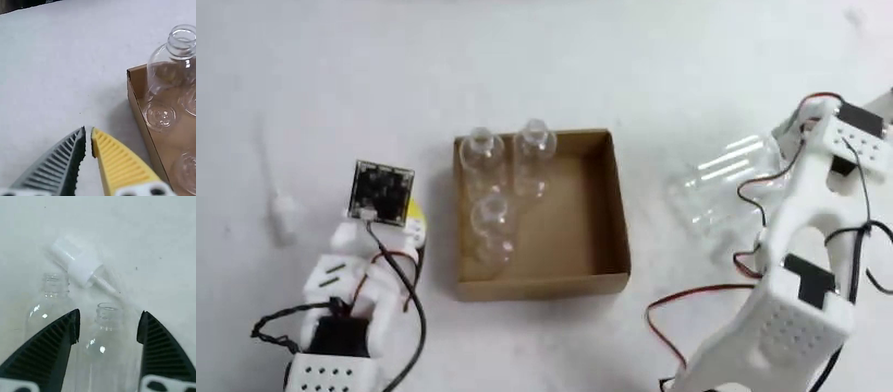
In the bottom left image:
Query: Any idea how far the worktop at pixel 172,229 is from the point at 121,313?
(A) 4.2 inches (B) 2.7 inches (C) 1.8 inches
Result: (B) 2.7 inches
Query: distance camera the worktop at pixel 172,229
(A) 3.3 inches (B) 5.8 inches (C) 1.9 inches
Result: (B) 5.8 inches
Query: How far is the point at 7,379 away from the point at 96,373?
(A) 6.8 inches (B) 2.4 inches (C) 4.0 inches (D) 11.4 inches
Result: (C) 4.0 inches
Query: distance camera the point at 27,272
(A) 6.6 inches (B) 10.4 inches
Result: (A) 6.6 inches
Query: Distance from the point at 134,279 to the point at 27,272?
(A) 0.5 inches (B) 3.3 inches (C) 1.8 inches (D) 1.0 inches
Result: (B) 3.3 inches
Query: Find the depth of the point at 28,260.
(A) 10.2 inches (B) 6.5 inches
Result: (B) 6.5 inches
